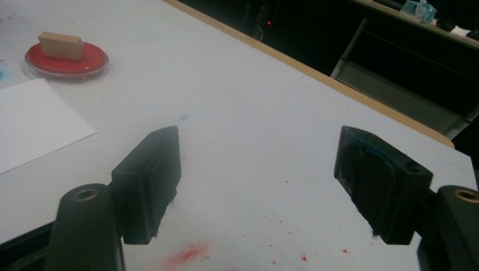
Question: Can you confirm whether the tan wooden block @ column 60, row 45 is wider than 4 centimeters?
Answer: no

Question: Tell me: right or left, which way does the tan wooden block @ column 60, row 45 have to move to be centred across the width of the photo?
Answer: right

